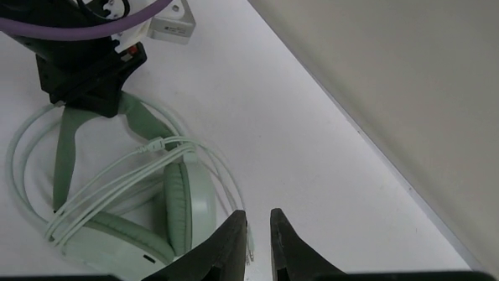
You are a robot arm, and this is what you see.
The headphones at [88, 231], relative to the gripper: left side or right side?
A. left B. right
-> A. left
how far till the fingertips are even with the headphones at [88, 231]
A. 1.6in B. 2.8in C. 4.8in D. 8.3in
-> B. 2.8in
